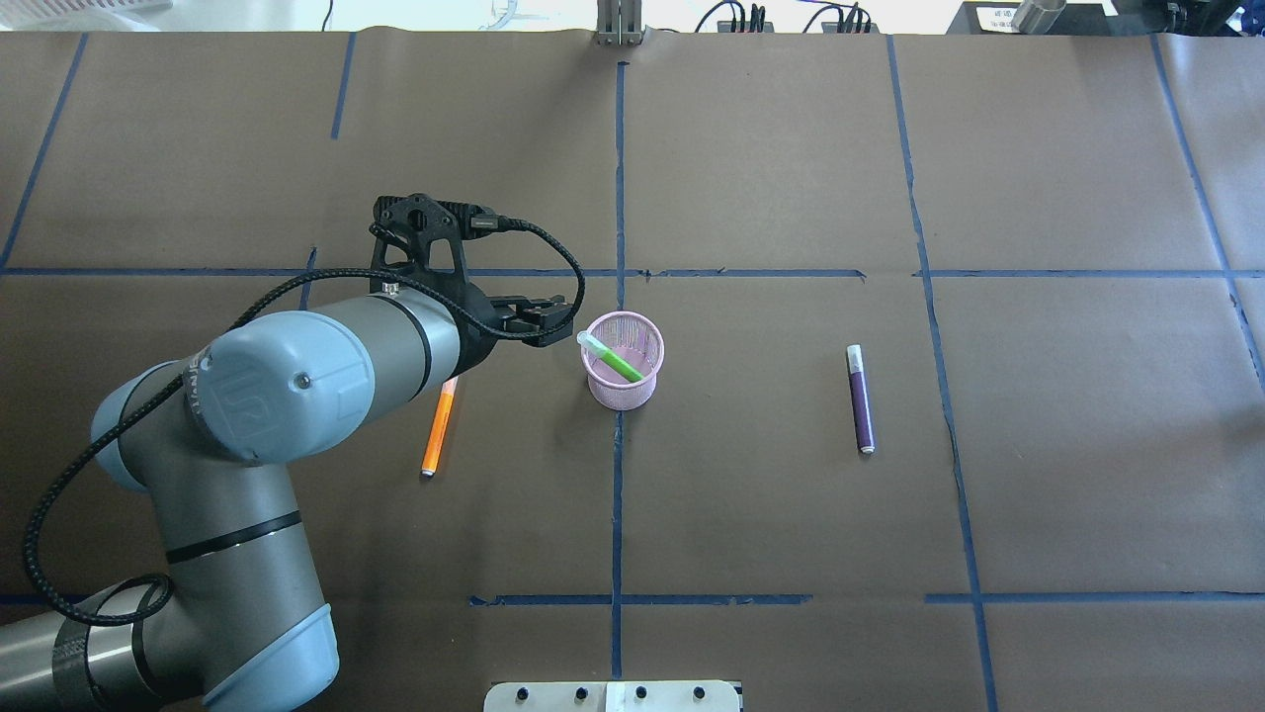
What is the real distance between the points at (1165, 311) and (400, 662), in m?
1.018
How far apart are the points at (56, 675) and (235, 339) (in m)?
0.233
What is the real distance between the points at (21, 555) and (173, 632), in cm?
56.1
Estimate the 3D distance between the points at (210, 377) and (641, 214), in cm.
65.4
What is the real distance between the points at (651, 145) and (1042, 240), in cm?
54.2
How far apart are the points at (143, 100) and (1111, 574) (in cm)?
139.1
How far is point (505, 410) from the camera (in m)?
0.832
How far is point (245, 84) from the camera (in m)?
0.996
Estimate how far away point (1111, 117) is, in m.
0.986
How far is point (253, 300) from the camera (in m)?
0.881
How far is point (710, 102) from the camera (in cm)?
99.4
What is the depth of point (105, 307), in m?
0.872
